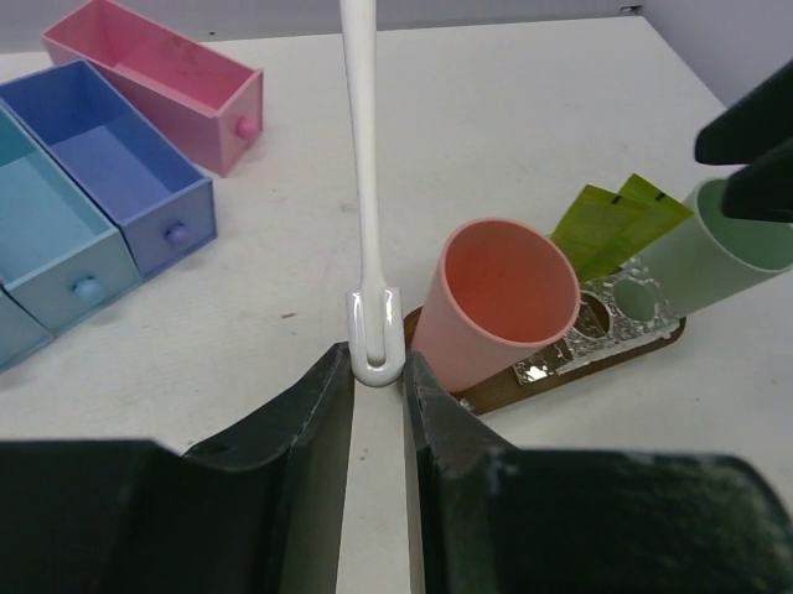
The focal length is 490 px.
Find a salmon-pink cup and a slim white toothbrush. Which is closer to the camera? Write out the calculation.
Salmon-pink cup: pixel (502, 300), depth ≈ 35.8 cm
Slim white toothbrush: pixel (373, 306), depth ≈ 13.5 cm
Compare the depths: 13.5 < 35.8
Closer: slim white toothbrush
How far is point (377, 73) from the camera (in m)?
0.579
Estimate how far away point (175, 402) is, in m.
0.359
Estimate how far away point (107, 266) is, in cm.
34.8
